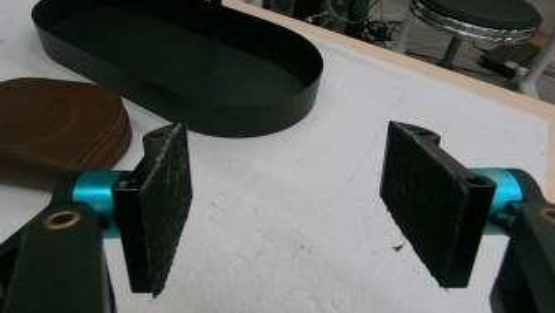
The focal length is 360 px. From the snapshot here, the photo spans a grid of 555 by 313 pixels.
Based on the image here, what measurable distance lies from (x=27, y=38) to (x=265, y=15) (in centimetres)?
28.4

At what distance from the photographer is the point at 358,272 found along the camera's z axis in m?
0.20

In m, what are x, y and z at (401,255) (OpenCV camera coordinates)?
(0.072, 0.058, 0.213)

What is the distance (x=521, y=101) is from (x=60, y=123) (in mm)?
426

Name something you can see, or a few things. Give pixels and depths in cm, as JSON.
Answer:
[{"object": "black oval tray", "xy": [239, 110], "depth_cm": 25.5}, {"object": "brown pouch", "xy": [32, 131], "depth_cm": 21.3}]

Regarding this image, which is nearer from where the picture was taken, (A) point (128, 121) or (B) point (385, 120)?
(A) point (128, 121)

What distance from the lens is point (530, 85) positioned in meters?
1.65

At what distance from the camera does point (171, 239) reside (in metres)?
0.10

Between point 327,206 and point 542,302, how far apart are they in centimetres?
17.6

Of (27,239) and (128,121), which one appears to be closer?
(27,239)

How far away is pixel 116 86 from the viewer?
29.1 centimetres

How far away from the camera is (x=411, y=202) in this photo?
0.320 ft

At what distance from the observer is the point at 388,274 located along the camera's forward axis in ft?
0.66

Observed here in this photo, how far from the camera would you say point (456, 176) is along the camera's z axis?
7.9 cm

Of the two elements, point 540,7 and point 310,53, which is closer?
point 310,53

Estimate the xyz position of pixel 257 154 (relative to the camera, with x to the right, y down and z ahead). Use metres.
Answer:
(-0.015, -0.001, 0.263)

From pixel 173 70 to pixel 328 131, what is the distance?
157 millimetres

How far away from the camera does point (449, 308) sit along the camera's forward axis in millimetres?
192
